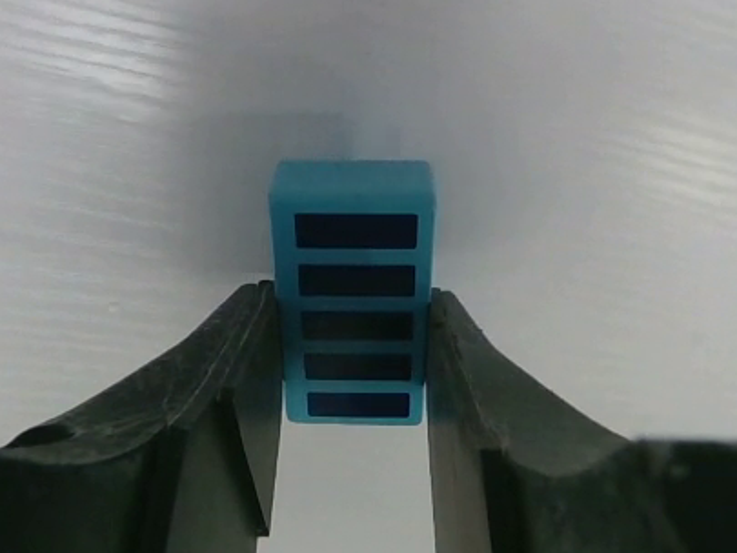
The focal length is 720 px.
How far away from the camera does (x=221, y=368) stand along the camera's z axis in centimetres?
9.5

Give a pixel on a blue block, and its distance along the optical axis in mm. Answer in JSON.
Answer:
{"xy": [353, 233], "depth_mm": 126}

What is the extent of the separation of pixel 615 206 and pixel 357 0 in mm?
75

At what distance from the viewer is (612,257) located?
0.168 m

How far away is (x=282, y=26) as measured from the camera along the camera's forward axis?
5.00 inches

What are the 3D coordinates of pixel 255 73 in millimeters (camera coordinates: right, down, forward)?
(-21, -38, 132)

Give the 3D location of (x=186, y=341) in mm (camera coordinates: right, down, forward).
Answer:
(-28, 10, 110)

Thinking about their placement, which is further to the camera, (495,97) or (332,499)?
(495,97)

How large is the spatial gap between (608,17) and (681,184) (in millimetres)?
46

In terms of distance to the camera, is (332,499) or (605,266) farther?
(605,266)

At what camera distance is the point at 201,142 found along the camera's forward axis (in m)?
0.139

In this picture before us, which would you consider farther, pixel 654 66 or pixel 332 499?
pixel 654 66

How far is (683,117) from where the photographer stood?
0.482 feet

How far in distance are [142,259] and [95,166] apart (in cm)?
2.4

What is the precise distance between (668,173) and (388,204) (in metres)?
0.072

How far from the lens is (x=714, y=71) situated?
14.1cm

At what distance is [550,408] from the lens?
8.3cm

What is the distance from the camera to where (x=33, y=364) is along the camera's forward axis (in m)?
0.170
